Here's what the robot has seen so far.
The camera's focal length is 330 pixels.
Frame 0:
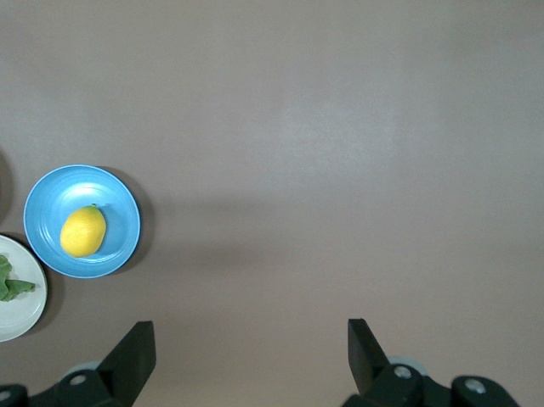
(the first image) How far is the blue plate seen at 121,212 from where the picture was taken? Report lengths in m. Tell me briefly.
Around 0.567 m.
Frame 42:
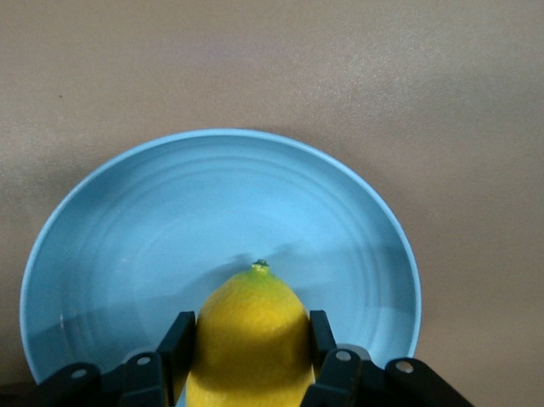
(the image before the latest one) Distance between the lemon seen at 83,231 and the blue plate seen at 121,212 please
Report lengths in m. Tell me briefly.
Looks like 0.070 m.
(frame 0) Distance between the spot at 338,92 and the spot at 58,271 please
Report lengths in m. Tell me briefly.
Somewhere around 0.569 m.
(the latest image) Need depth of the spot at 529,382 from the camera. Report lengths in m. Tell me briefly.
0.211 m, roughly.
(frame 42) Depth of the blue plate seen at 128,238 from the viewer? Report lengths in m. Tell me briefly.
About 0.159 m from the camera.
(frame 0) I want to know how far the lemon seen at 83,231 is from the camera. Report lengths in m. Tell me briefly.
0.515 m.
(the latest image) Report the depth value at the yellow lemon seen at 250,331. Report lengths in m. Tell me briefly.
It's roughly 0.130 m from the lens.
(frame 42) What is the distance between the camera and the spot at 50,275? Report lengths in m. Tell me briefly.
About 0.148 m.
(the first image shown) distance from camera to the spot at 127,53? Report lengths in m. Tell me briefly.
Looks like 0.547 m.
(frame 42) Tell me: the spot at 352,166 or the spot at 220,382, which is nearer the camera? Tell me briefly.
The spot at 220,382, it seems.
